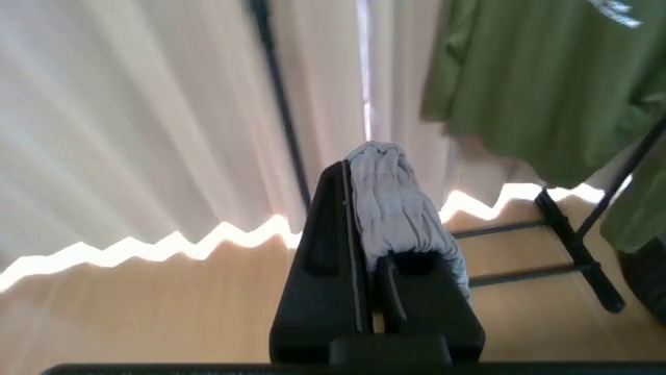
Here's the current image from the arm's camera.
Checking: how far is the spot at (x=110, y=192) from my camera right now? About 1015 mm from the camera.
Checking: how far is the spot at (x=551, y=315) from my camera right now? About 947 mm from the camera.
Checking: how far is the spot at (x=612, y=75) from my camera right now? About 539 mm from the camera.
Checking: how far is the spot at (x=105, y=233) from my camera right now? About 1162 mm from the camera.
Checking: how far is the spot at (x=435, y=195) from my camera right now? About 1124 mm from the camera.
Checking: how far is the spot at (x=35, y=352) from my camera right now? About 1090 mm from the camera.
how far away is the spot at (x=646, y=154) from the camera in this shot 604 mm, roughly.
